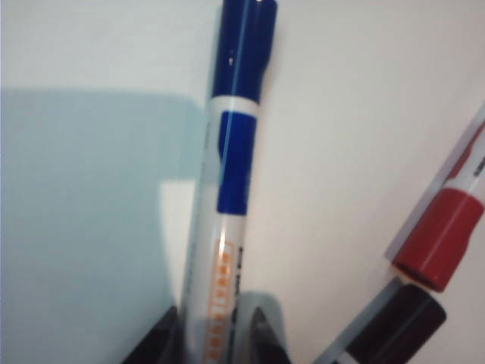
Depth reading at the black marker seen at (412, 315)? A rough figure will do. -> 11 cm
